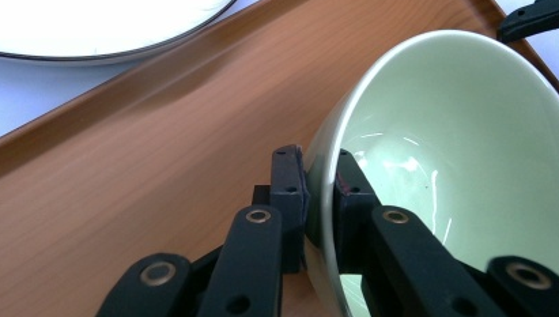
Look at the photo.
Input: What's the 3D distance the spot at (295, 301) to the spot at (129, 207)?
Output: ~8.4 cm.
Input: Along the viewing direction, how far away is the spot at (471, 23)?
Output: ~22.1 cm.
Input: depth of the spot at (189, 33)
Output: ~11.9 cm.
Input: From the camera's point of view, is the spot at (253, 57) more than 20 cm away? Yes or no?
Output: No.
